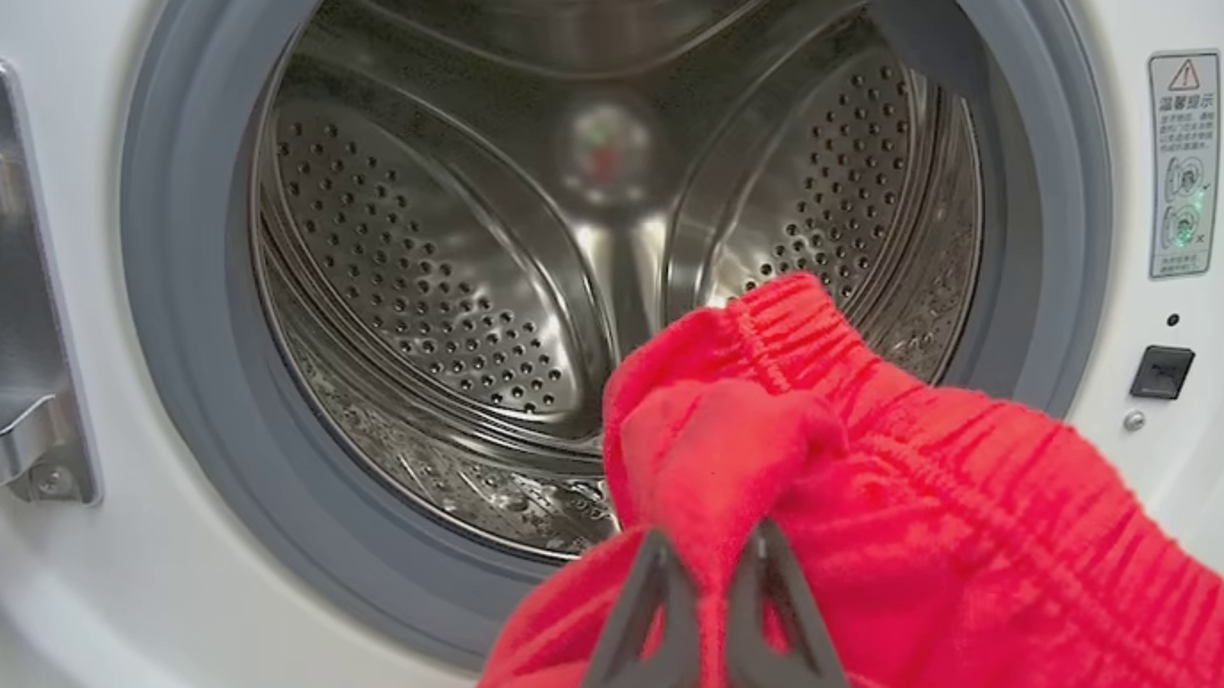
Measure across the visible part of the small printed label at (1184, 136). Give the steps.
Physical size: about 7.5 cm
Opposite edges: (1184, 54), (1184, 275)
Size in the image = 275 - 54 = 221 px
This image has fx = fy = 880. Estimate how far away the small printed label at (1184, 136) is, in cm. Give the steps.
Distance = focal length * physical size / size in the image = 880 * 7.5 / 221 = 29.9 cm
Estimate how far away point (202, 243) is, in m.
0.257
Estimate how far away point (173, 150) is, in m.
0.243
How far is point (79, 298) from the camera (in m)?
0.252
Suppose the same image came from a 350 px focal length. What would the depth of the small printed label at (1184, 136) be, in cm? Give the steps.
Distance = focal length * physical size / size in the image = 350 * 7.5 / 221 = 11.9 cm
